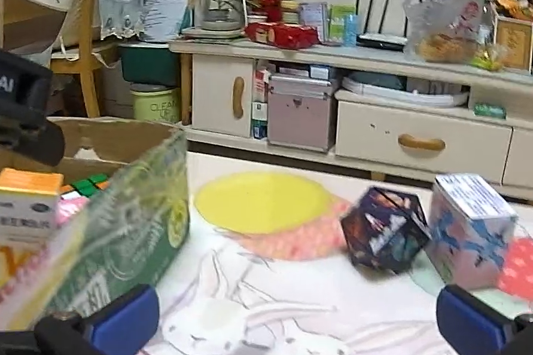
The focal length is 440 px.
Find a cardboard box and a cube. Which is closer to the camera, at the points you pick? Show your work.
Cardboard box: pixel (130, 231), depth ≈ 24.8 cm
Cube: pixel (383, 229), depth ≈ 29.9 cm
Depths: 24.8 < 29.9
Answer: cardboard box
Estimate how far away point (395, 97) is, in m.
1.209
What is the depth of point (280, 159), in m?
1.438
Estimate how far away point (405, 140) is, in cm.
120.0
